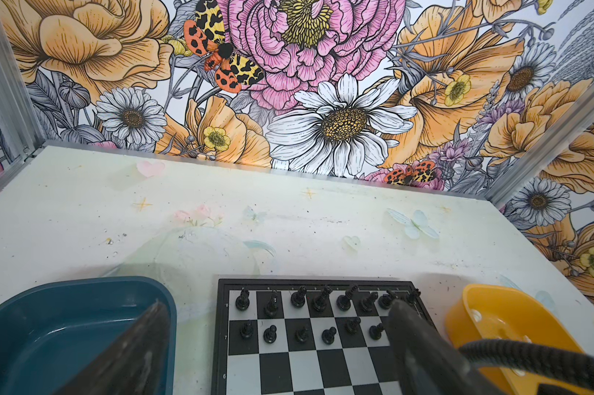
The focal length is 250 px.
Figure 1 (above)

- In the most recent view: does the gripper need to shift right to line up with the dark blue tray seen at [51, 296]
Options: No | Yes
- No
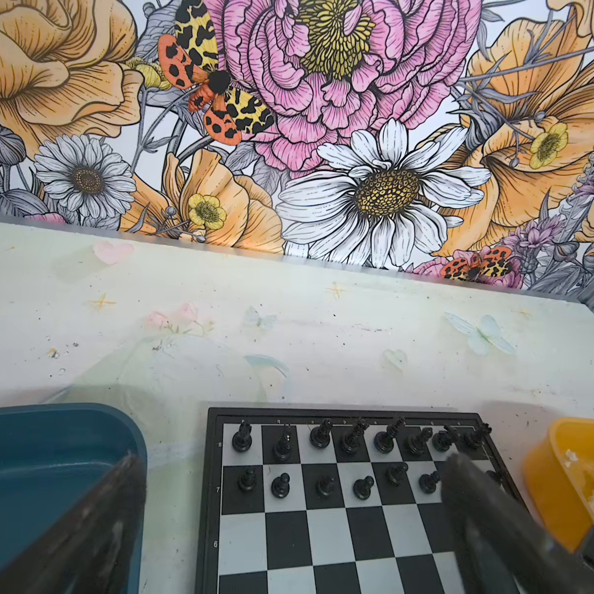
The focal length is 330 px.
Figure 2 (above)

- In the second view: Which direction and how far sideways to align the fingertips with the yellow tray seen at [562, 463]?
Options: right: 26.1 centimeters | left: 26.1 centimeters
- right: 26.1 centimeters
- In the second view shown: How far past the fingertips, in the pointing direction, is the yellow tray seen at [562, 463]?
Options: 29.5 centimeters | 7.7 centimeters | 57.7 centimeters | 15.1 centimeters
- 15.1 centimeters
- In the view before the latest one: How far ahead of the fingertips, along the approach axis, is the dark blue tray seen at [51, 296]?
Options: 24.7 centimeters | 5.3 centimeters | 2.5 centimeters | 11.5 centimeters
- 11.5 centimeters
